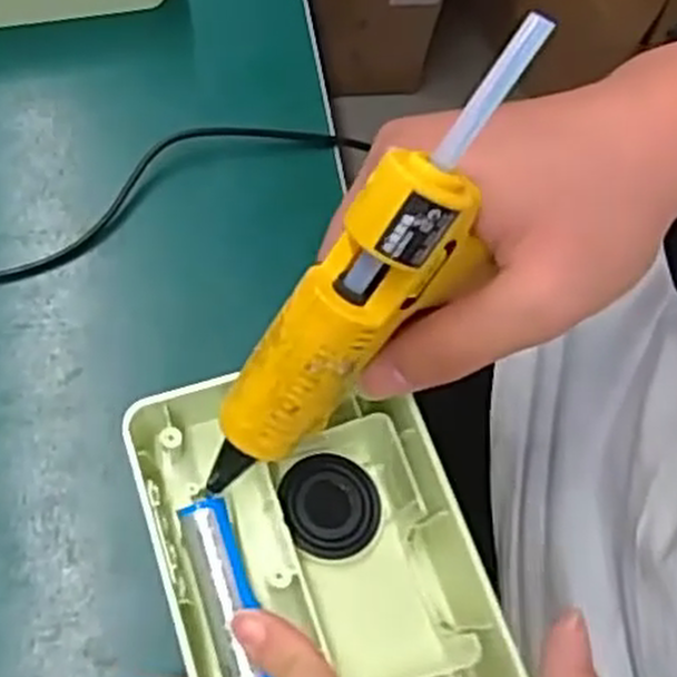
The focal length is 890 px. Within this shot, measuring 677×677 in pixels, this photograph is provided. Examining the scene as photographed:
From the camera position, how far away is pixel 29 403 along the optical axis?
36.1 centimetres

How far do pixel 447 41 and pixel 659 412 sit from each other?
0.98 metres

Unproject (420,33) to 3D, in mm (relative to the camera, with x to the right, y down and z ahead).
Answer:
(103, -401, 1184)

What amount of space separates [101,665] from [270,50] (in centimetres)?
28.8

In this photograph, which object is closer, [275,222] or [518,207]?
[518,207]

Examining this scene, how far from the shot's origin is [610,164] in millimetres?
302

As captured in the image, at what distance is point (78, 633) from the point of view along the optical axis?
337 mm

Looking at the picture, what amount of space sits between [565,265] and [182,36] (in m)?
0.23

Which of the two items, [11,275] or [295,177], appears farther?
[295,177]

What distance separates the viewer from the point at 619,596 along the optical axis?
16.36 inches

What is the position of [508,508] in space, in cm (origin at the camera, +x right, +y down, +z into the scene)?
(7.8, 8.0, 46.9)

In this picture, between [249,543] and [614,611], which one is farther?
[614,611]

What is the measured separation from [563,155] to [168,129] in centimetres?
18.5

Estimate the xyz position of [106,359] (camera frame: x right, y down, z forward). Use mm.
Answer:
(-99, 9, 372)

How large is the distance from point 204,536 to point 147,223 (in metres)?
0.14

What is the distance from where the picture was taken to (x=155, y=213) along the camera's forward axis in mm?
398

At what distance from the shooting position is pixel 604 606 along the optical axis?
0.42 metres

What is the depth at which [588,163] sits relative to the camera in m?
0.30

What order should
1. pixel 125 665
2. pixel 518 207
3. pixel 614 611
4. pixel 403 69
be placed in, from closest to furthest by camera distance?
pixel 518 207, pixel 125 665, pixel 614 611, pixel 403 69

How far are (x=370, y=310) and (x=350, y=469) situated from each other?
0.316 ft

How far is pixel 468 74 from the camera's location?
1315 mm

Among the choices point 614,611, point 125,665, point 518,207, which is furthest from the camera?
point 614,611

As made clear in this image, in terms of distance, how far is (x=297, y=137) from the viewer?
41.4cm
